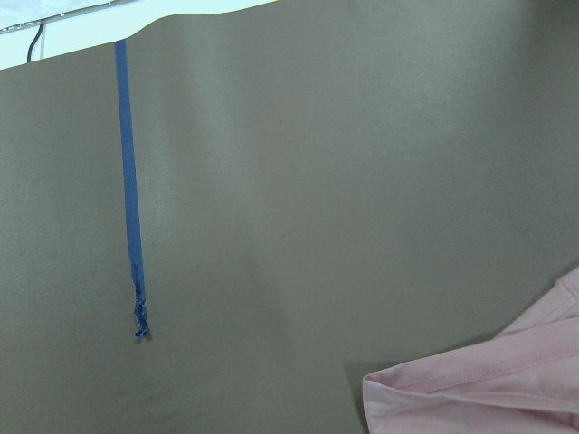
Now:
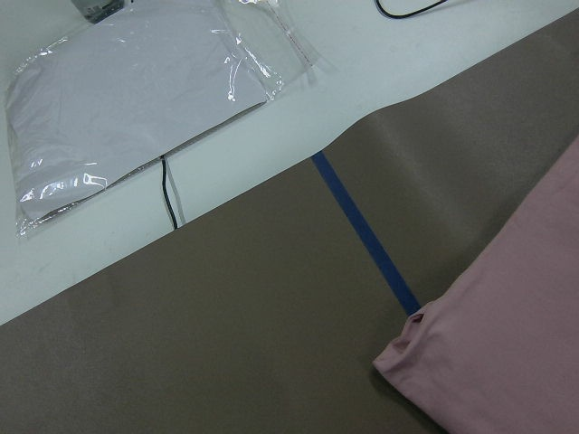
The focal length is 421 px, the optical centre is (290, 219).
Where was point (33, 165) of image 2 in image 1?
out of view
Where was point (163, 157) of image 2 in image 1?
[41, 22]
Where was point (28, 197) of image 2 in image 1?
out of view
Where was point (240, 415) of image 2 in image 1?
out of view
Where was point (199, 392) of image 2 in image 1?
out of view
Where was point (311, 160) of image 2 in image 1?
[113, 44]
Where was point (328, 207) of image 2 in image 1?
[110, 89]
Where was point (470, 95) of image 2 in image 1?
[264, 26]
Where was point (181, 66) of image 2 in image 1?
out of view
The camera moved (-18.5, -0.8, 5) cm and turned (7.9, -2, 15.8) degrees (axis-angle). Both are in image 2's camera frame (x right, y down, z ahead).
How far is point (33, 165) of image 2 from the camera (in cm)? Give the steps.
Same point in image 1: out of view, so can't triangulate
Depth ~ 56.2 cm
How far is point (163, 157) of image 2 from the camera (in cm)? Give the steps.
Same point in image 1: (41, 22)
Lens distortion: small
Without the rotation = (41, 22) rotated by (-7.9, 2, -15.8) degrees = (36, 158)
Disparity in x = 36 - 163 = -127 px
Pixels from centre = 36 - 290 = -254 px
Depth = (focal length * move right - pixels from centre * move ahead) / disparity = (421 * (-18.5) - (-254) * 5) / (-127) = (-7788.5 - (-1270)) / (-127) = -6518.5 / (-127) = 51.3 cm
